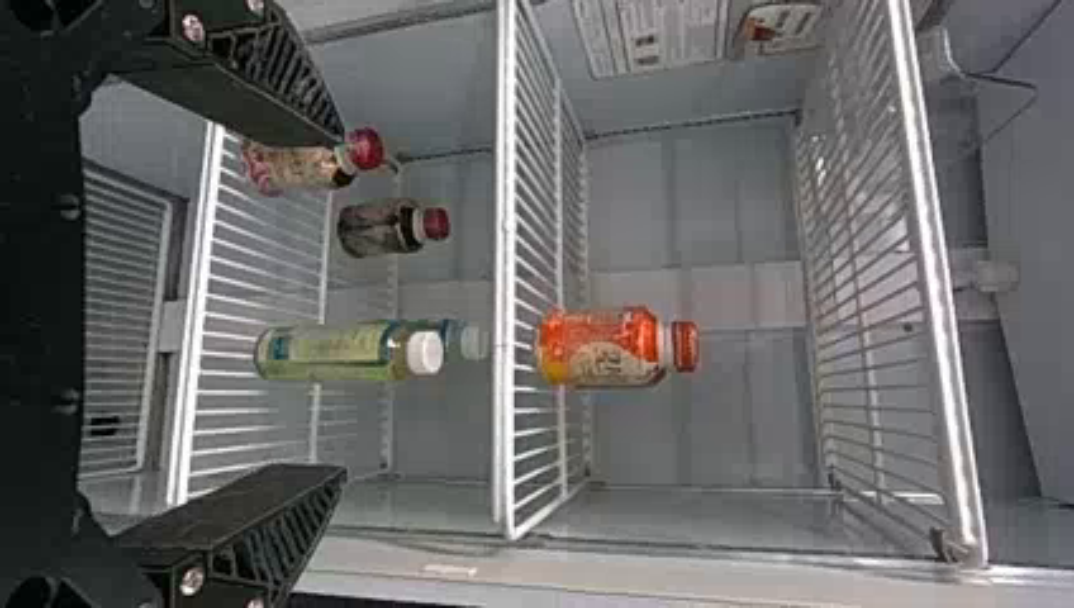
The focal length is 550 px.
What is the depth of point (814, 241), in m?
0.646
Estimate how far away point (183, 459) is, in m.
0.451
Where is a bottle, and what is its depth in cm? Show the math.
Location: (606, 348)
Endpoints: (538, 347), (697, 347)
Size in the image = 697 - 538 = 159 px
Actual size: about 13.0 cm
Depth = focal length * actual size / size in the image = 550 * 13.0 / 159 = 45.0 cm
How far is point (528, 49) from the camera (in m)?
0.504
